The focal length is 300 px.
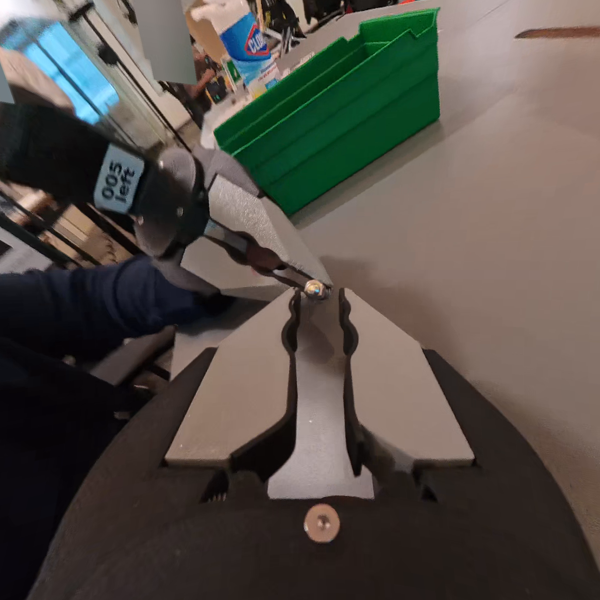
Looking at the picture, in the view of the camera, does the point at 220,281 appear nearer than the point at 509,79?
Yes

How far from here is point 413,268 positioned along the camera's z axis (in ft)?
0.811

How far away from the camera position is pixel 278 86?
1.625ft

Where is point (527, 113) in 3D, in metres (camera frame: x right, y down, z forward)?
(0.233, -0.189, 0.301)

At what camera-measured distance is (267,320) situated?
4.31 inches

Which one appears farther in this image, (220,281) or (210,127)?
(210,127)

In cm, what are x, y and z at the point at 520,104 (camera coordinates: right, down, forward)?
(23.8, -20.9, 31.8)

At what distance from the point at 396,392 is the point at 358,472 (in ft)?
0.360

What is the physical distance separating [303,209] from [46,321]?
0.342 metres

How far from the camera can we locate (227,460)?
0.062 metres

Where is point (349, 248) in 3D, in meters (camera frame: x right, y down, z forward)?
(0.052, -0.052, 0.310)

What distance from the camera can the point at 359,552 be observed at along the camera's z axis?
0.141 ft

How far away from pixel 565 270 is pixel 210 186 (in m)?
0.234

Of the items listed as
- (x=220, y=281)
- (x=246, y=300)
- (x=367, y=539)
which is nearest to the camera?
(x=367, y=539)

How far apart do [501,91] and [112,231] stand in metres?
2.632

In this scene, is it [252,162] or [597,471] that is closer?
[597,471]

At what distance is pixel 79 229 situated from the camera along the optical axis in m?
4.687

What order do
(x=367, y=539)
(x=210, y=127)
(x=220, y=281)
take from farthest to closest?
(x=210, y=127) → (x=220, y=281) → (x=367, y=539)

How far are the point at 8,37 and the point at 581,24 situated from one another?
6.841 metres

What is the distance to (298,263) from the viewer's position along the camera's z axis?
161 mm

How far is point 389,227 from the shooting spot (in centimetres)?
29.8

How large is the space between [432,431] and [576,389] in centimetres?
13.4

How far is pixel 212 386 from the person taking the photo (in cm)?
8.1
